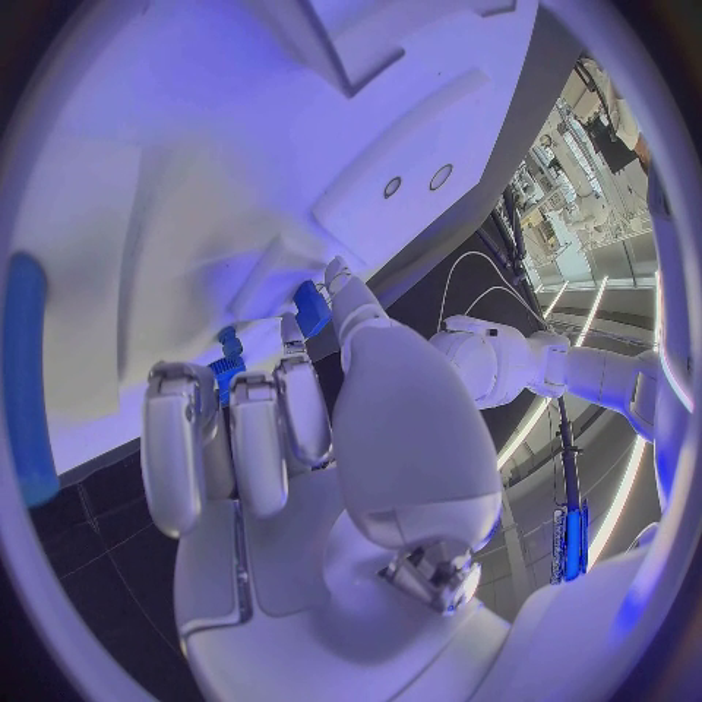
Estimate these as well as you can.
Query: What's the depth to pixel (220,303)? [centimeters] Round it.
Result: 10 centimeters
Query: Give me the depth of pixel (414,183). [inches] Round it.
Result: 4 inches
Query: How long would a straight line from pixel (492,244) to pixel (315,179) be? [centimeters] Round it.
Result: 73 centimeters
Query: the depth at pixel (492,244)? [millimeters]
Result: 533 millimeters
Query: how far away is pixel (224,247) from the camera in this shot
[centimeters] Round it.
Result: 7 centimeters
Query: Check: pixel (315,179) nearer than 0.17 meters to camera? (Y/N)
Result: Y
